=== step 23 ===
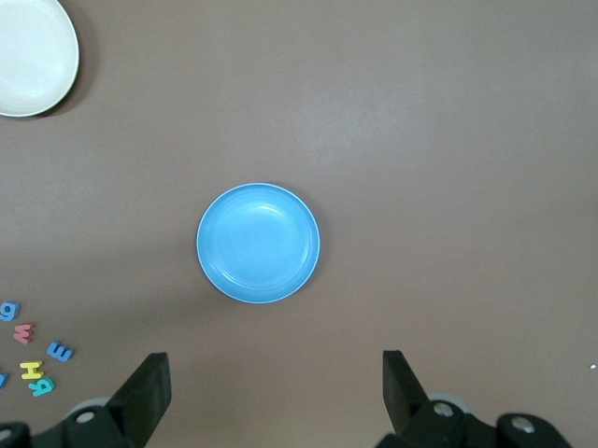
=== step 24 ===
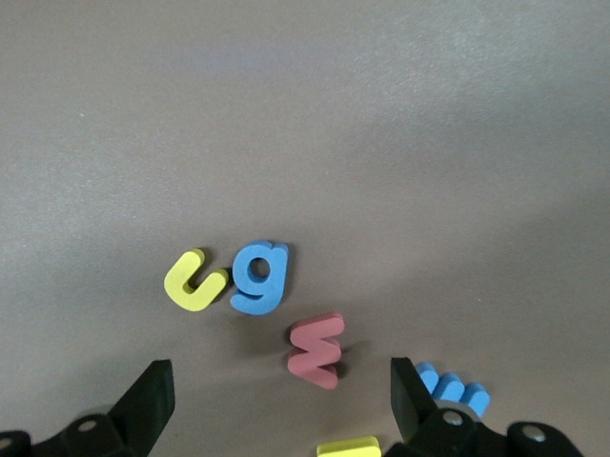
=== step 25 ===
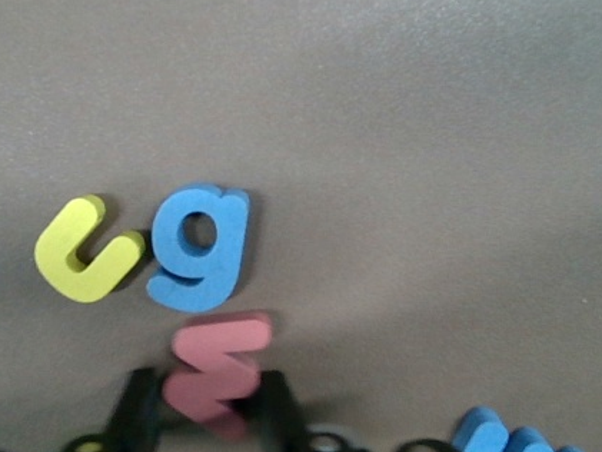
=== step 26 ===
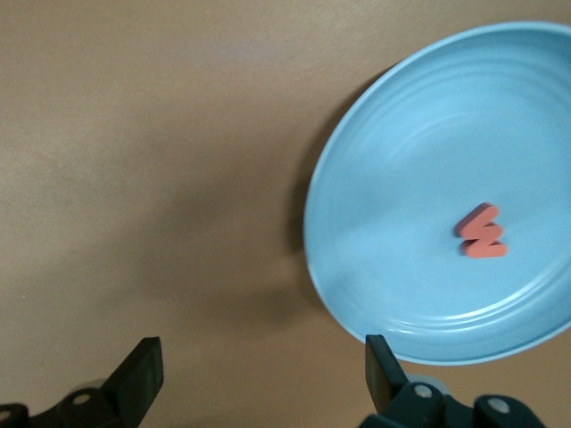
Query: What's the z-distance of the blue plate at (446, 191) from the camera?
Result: 203 millimeters.
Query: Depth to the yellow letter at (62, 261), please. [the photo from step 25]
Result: 140 millimeters.
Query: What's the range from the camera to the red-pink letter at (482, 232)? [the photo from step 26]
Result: 205 millimeters.
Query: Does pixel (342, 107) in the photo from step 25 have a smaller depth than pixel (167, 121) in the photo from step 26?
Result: Yes.
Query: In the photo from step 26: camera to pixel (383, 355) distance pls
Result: 128 millimeters.
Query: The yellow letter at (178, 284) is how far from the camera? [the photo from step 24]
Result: 166 millimeters.
